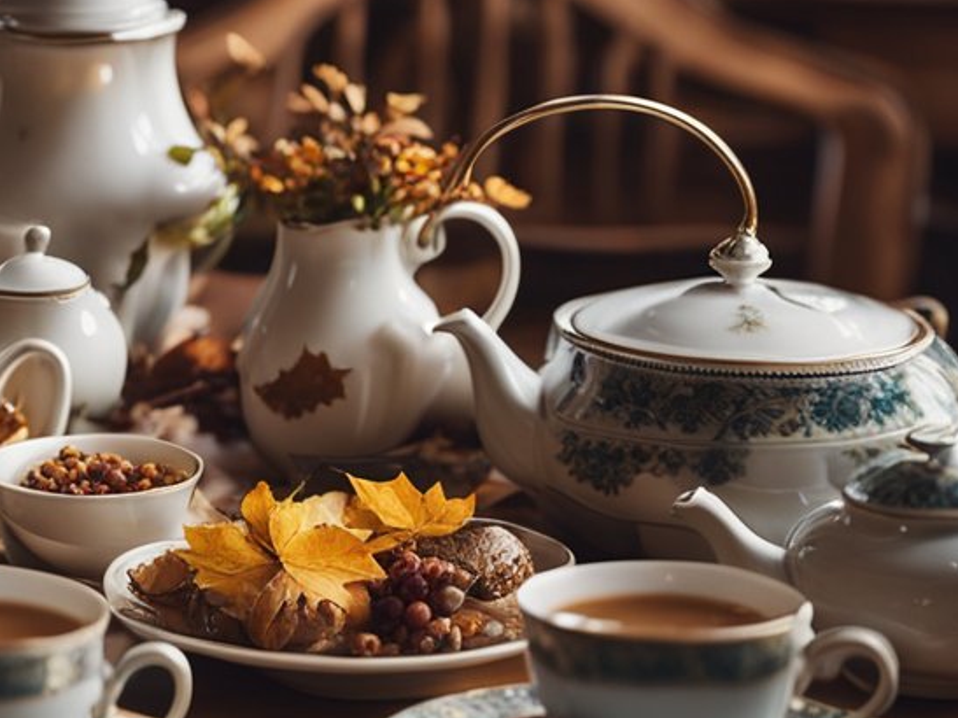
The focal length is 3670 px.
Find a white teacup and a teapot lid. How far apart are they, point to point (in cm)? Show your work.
White teacup: pixel (683, 676), depth ≈ 105.2 cm
Teapot lid: pixel (746, 317), depth ≈ 127.8 cm
Gap across the image ≈ 12.2 cm
Depth gap = 127.8 - 105.2 = 22.6 cm
Straight-line distance = √(gap across the image² + depth gap²) = √(12.2² + 22.6²) = 25.7 cm
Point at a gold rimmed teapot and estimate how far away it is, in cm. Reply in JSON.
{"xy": [703, 382], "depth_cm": 127.1}
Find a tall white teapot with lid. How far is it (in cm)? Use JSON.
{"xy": [42, 144], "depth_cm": 147.5}
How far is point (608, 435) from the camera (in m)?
1.291
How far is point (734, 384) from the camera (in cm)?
126.7
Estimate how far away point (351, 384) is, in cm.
139.2
